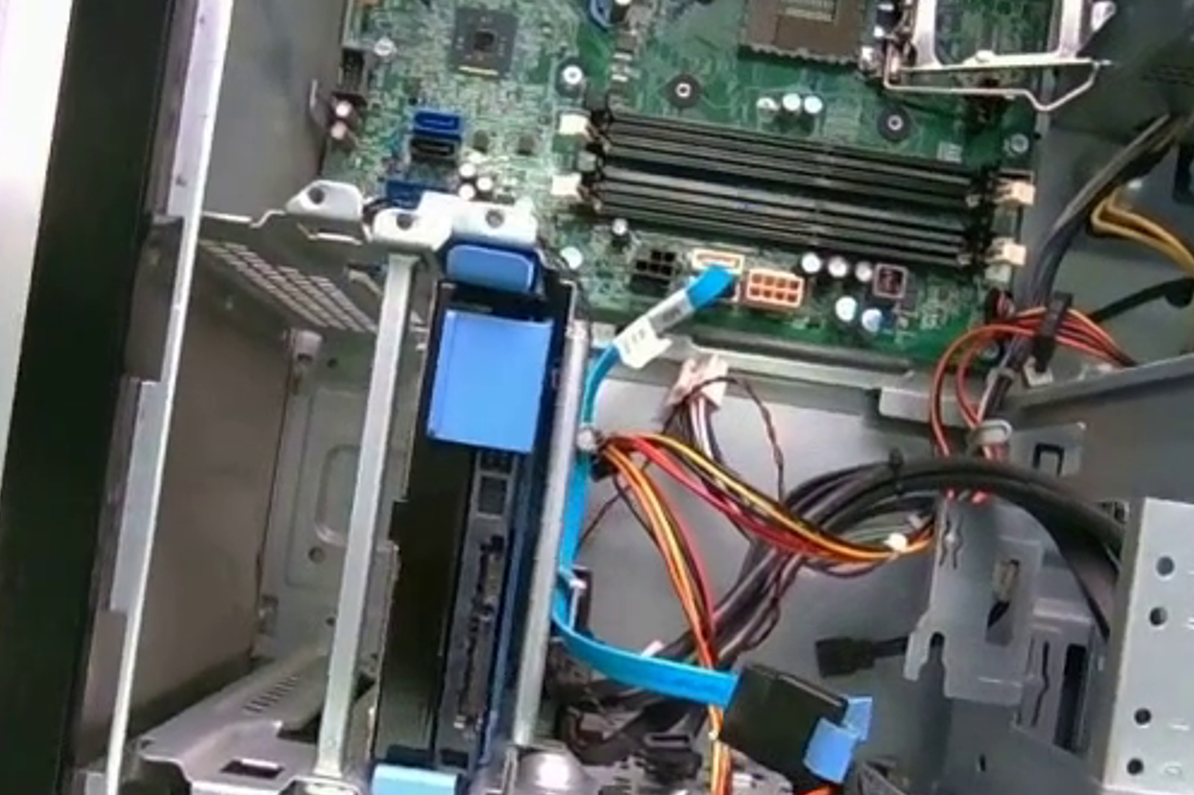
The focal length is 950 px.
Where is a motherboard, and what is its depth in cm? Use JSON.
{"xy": [652, 75], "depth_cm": 33.5}
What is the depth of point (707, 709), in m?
0.279
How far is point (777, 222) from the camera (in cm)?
32.9
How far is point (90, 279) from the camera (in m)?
0.176
